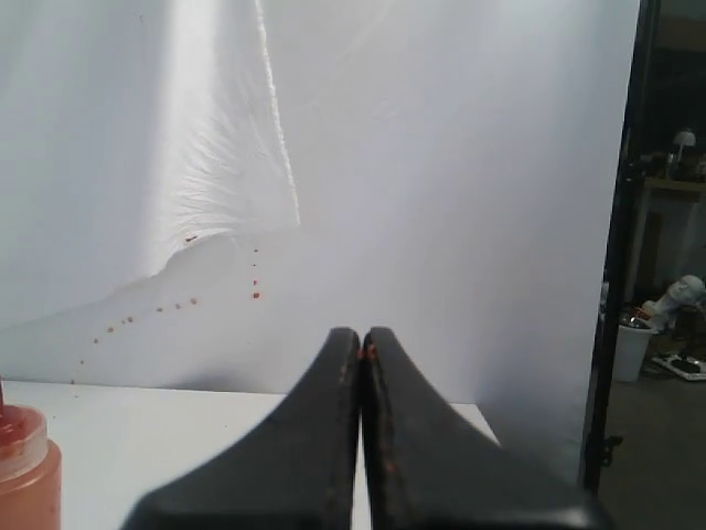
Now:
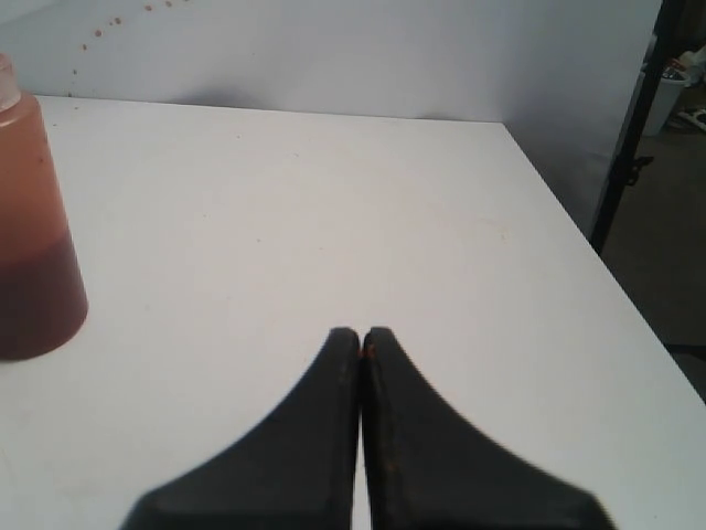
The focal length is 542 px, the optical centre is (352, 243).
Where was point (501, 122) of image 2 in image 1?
[474, 403]
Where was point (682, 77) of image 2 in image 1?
[648, 326]
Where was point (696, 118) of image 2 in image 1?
[670, 364]
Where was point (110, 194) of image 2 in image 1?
[97, 500]
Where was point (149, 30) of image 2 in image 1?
[157, 326]
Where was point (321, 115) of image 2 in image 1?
hidden
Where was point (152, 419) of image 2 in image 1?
out of view
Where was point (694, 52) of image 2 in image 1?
[655, 301]
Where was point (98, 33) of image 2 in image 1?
[110, 330]
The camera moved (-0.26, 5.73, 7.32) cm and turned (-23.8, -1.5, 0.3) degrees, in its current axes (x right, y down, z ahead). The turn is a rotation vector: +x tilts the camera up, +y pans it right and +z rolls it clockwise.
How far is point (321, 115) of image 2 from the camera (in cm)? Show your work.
Match in image 1: hidden, so can't triangulate
Depth ≈ 71.7 cm
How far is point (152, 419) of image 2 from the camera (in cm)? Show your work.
Match in image 1: out of view, so can't triangulate
Depth ≈ 31.0 cm
